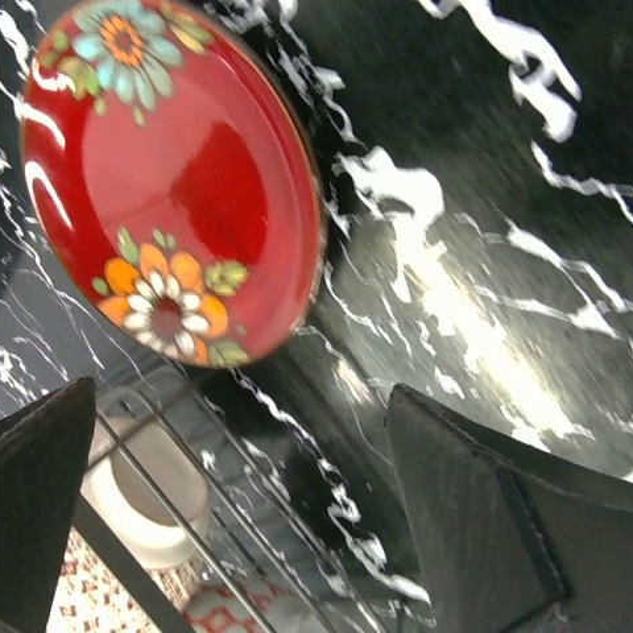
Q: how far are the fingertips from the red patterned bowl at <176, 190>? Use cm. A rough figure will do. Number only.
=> 11
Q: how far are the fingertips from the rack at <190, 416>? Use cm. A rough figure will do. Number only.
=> 17
